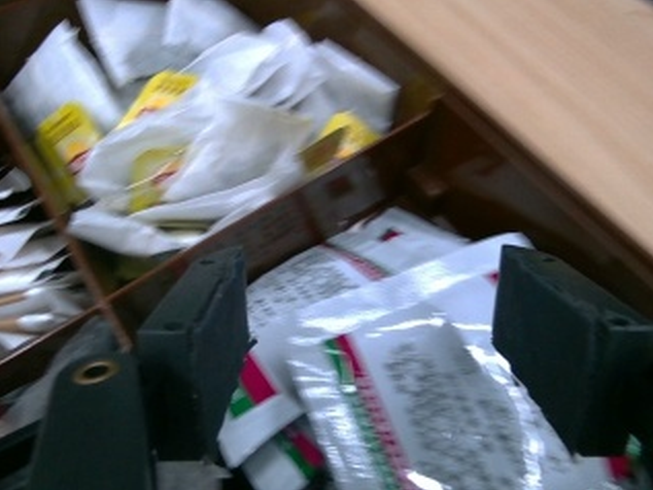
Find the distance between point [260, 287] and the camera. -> 0.154 m
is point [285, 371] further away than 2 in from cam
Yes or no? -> Yes
